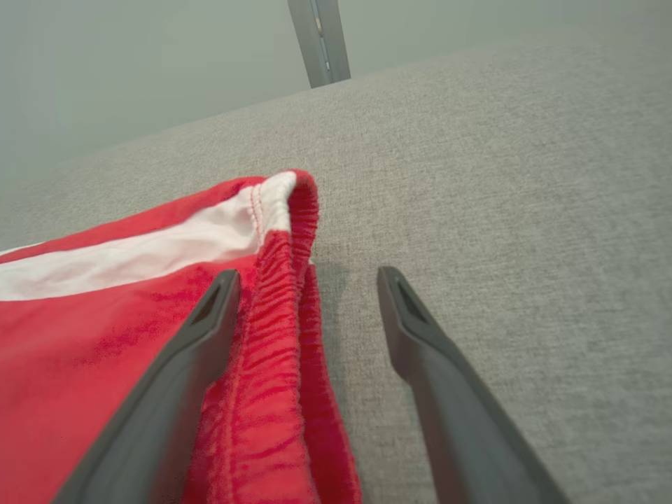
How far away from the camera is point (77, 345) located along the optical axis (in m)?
0.13

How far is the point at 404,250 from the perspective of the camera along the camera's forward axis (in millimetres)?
152

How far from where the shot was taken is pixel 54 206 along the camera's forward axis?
0.879 ft

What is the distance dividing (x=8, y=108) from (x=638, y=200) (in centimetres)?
92.8

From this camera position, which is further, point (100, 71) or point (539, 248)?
point (100, 71)

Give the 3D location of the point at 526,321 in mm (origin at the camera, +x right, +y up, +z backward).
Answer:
(63, -23, -124)

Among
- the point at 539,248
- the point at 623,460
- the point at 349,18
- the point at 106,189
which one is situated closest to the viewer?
the point at 623,460

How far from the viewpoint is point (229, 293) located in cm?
9.2

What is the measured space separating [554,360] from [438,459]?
67mm

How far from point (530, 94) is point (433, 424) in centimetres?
21.7

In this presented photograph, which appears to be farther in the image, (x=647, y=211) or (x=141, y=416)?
(x=647, y=211)

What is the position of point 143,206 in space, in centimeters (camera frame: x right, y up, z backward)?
(-13.4, 3.2, -22.8)

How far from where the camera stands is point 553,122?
193mm

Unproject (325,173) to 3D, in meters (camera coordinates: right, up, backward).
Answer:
(-0.007, 0.046, -0.203)

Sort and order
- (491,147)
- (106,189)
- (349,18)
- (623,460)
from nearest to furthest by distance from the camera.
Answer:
(623,460) < (491,147) < (106,189) < (349,18)

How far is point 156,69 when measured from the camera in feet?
1.89

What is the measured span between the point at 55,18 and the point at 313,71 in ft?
1.44

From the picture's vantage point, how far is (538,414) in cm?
10.6

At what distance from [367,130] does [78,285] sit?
0.623ft

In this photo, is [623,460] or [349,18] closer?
[623,460]

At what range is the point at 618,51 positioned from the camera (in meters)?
0.24

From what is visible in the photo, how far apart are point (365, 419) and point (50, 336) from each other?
0.14 meters

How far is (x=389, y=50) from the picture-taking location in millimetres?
589
